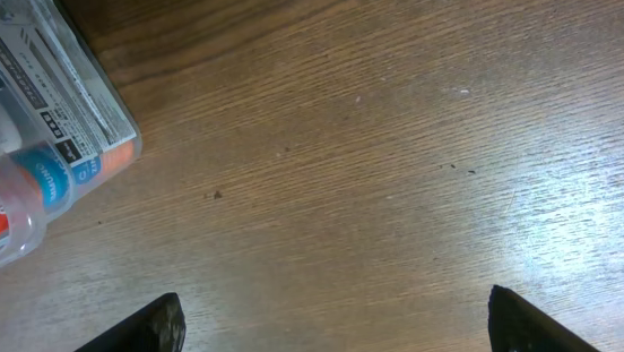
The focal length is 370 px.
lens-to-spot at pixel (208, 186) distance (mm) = 229
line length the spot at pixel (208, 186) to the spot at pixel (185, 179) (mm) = 15
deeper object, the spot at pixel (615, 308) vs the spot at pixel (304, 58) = spot at pixel (615, 308)
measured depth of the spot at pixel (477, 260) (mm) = 225
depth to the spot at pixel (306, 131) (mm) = 209
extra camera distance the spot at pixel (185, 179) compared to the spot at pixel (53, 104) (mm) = 66
